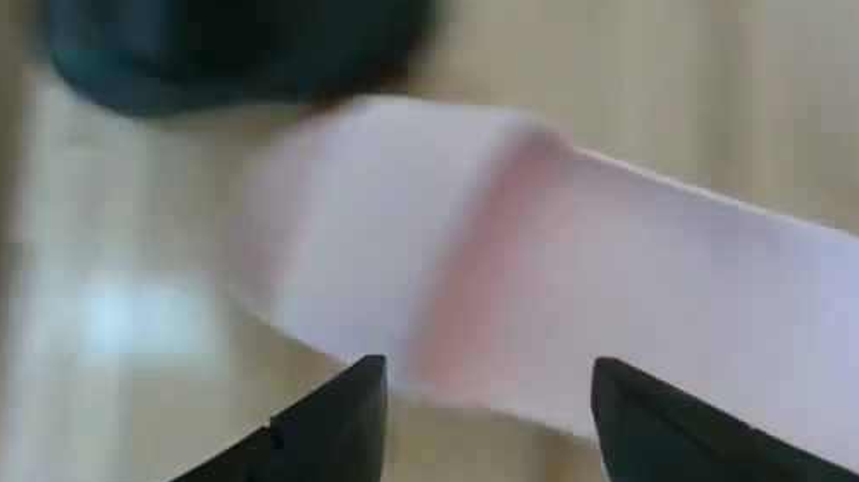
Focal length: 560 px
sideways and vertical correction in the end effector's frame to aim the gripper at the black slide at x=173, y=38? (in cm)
Left: 13.7 cm / up: 7.5 cm
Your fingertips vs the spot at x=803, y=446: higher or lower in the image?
Higher
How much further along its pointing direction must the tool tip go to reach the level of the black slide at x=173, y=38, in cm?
Approximately 18.7 cm
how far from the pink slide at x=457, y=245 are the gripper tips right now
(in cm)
Approximately 10.1 cm
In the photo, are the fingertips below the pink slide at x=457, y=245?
Yes
